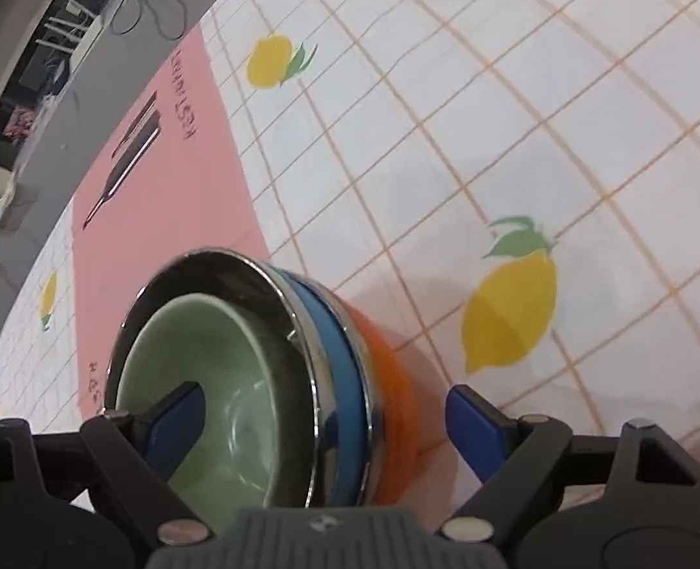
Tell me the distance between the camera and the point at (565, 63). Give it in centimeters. The camera sees the point at (565, 63) at a depth of 19.1 cm.
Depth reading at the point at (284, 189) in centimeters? In camera coordinates, the point at (284, 189) has a depth of 28.9 cm.
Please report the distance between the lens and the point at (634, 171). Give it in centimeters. In this image, the depth of the point at (634, 171) is roughly 16.4 cm.
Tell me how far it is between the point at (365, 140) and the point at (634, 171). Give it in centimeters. distance from the point at (365, 140) to the point at (634, 171) is roughly 14.3 cm
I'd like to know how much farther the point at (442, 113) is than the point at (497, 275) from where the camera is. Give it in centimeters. From the camera, the point at (442, 113) is more distant than the point at (497, 275) by 3.5 cm.
